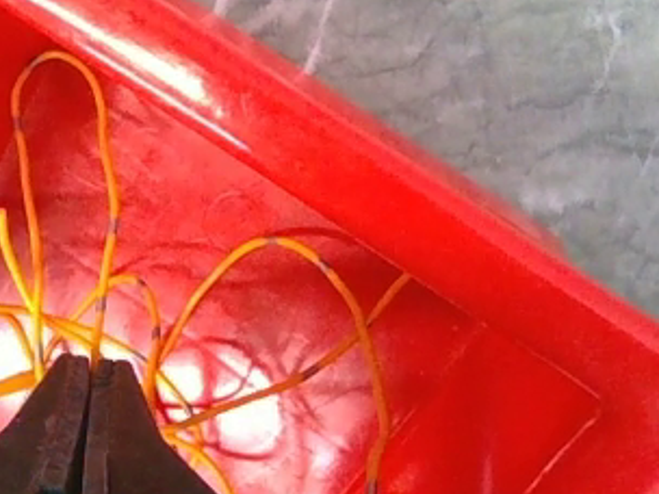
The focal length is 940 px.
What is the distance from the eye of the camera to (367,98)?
17.8cm

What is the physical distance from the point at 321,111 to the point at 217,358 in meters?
0.094

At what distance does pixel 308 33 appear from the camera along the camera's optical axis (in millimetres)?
176

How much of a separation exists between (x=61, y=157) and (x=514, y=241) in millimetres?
106

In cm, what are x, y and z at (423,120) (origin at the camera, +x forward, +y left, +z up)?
(17.7, -1.6, 2.3)

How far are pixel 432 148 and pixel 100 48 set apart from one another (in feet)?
0.291

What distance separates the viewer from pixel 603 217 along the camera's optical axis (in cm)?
17.8

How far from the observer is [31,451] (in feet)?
0.315

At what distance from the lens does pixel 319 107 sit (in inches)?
4.00

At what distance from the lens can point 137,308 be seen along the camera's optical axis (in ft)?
0.610

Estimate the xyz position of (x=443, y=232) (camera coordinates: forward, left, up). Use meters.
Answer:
(0.102, -0.011, 0.001)

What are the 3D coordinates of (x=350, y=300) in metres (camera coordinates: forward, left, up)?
(0.176, -0.003, -0.010)

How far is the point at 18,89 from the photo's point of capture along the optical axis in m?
0.170

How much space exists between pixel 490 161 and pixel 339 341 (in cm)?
4.2

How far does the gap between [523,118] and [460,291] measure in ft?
0.254

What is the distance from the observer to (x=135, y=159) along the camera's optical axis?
7.00 inches

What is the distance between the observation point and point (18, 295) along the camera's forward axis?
0.190 metres

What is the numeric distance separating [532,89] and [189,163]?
2.43 inches
